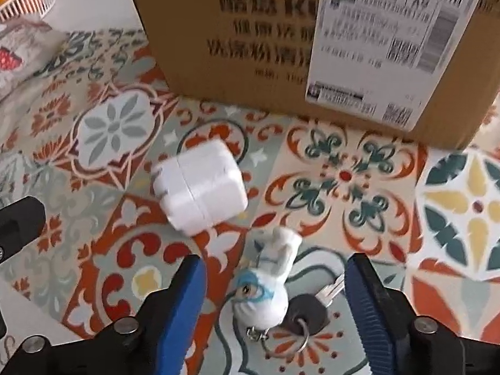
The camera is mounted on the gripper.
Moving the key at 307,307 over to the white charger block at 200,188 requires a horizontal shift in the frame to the left.
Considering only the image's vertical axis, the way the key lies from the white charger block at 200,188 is down.
